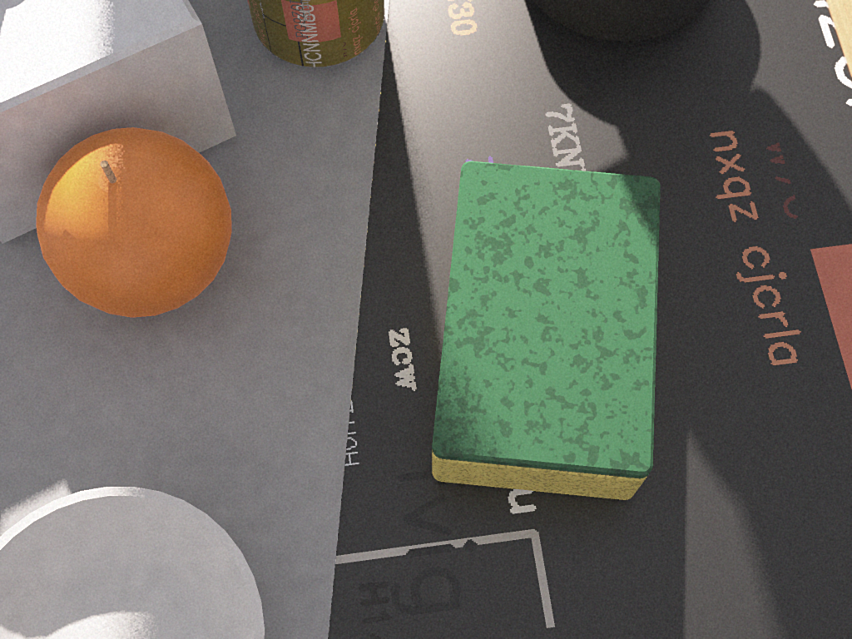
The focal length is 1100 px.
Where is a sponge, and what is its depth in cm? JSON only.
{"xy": [550, 332], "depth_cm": 35.6}
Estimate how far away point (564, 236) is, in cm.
36.9
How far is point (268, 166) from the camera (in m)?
0.421
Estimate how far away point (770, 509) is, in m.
0.371
